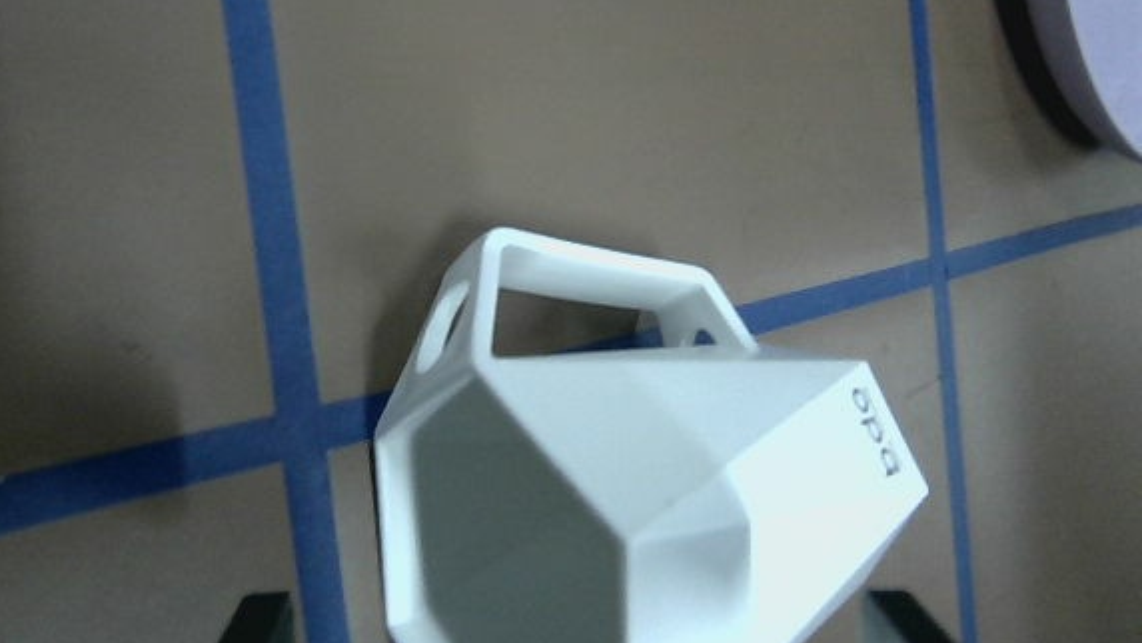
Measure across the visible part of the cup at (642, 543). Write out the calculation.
Real span ~ 9.7 cm
Edge pixels: (392, 398), (806, 639)
Span in the image = sqrt((806 - 392)**2 + (639 - 398)**2) = 479 px
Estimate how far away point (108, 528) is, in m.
0.18
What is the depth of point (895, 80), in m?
0.31
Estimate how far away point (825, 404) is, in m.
0.20
